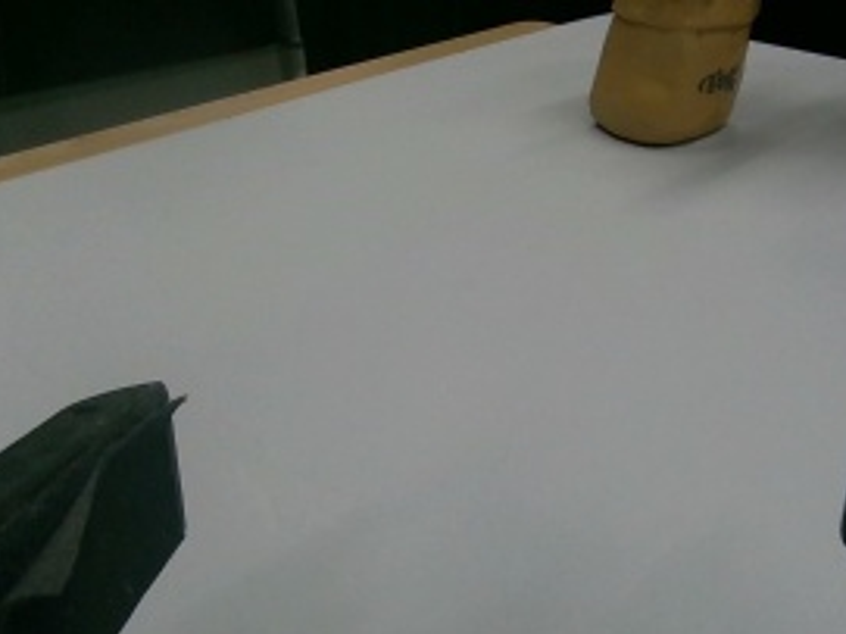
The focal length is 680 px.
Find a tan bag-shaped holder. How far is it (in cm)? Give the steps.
Location: (675, 42)
Endpoints: (597, 71), (741, 71)
Span in the image = 741 − 597 = 144 px
Physical span ≈ 7.6 cm
Depth = focal length × physical span ÷ span in the image = 680 × 7.6 ÷ 144 = 35.9 cm
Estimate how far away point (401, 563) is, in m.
0.17
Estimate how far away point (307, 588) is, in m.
0.17
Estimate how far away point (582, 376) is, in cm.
22.8
